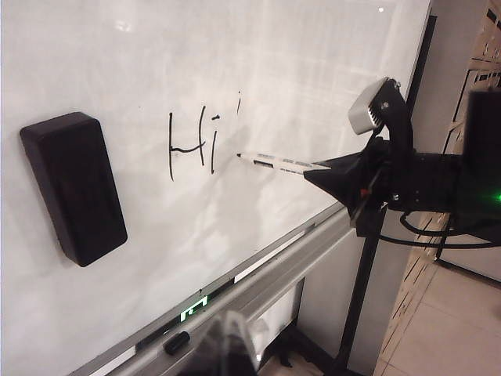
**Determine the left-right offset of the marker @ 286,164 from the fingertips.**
41 millimetres to the right.

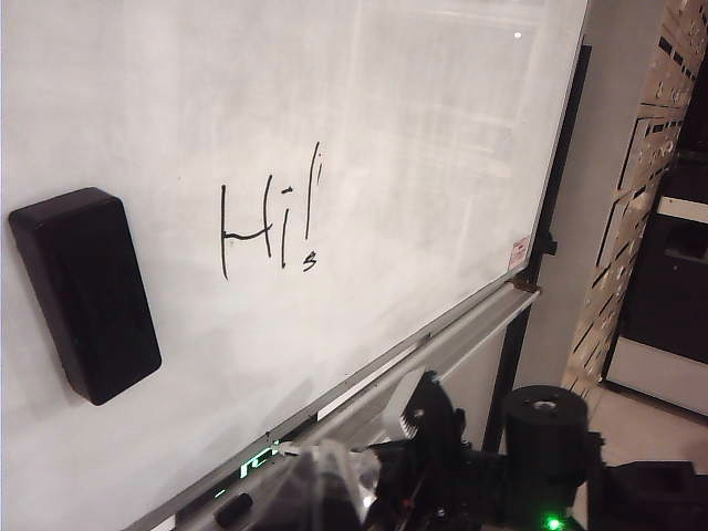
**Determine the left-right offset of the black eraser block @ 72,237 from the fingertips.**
144 millimetres to the left.

